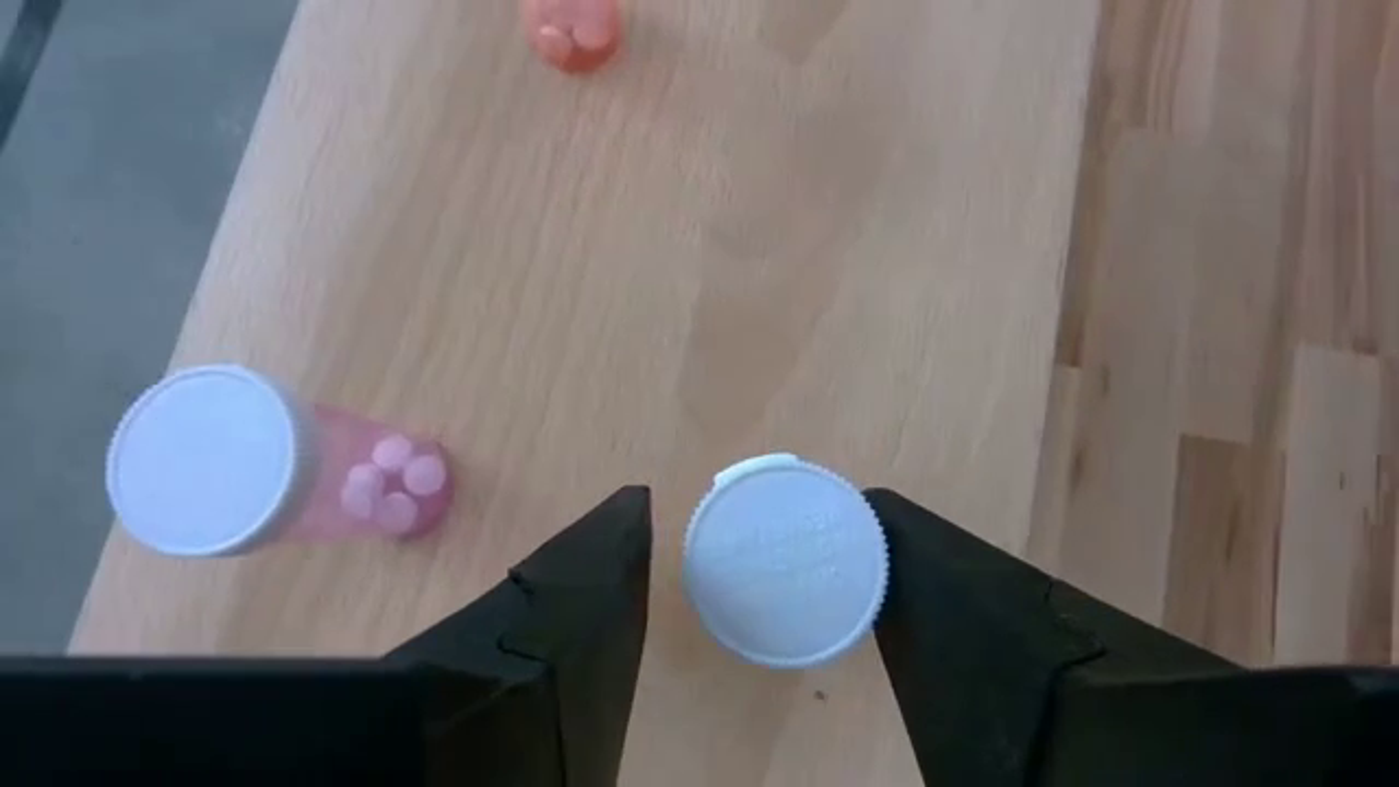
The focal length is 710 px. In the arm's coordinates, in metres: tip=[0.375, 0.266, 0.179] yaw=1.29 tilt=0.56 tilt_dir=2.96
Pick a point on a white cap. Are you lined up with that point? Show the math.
White cap: at (783, 536)
Spot straight below the gripper: (769, 522)
Error right in the picture ≈ 0.002 m
Error up in the picture ≈ -0.003 m
Picture right, in the arm's axes = (cos(yaw), sin(yaw)) = (cos(1.29), sin(1.29)) = (0.277, 0.961)
Picture up, in the arm's axes = (-sin(yaw), cos(yaw)) = (-0.961, 0.277)
Move = error right * picture right + error up * picture up = 0.002 * (0.277, 0.961) + (-0.003) * (-0.961, 0.277) = (0.003, 0.001) m
Target = tip + move = (0.375, 0.266) + (0.003, 0.001) = (0.378, 0.267) m
Length of the move = sqrt(0.003^2 + 0.001^2) = 0.003 m
Lined up (within 0.02 m)? 0.003 < 0.02, so yes
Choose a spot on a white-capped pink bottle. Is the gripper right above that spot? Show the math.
White-capped pink bottle: at (250, 468)
Spot straight below the gripper: (769, 522)
Error right in the picture ≈ -0.069 m
Error up in the picture ≈ 0.006 m
Picture right, in the arm's axes = (cos(yaw), sin(yaw)) = (cos(1.29), sin(1.29)) = (0.277, 0.961)
Picture up, in the arm's axes = (-sin(yaw), cos(yaw)) = (-0.961, 0.277)
Move = error right * picture right + error up * picture up = -0.069 * (0.277, 0.961) + 0.006 * (-0.961, 0.277) = (-0.025, -0.065) m
Target = tip + move = (0.375, 0.266) + (-0.025, -0.065) = (0.350, 0.201) m
Length of the move = sqrt((-0.025)^2 + (-0.065)^2) = 0.070 m
Lined up (within 0.02 m)? 0.070 >= 0.02, so no
